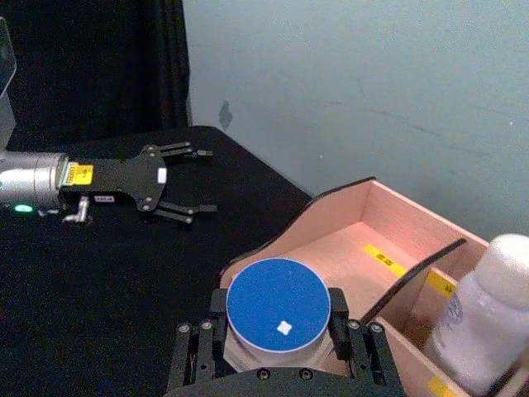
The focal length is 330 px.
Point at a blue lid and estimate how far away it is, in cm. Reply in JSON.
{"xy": [278, 305], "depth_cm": 14.6}
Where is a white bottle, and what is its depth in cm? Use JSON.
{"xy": [480, 335], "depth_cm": 18.7}
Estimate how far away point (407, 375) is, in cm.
22.2
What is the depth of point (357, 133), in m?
0.461
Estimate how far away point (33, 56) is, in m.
0.688
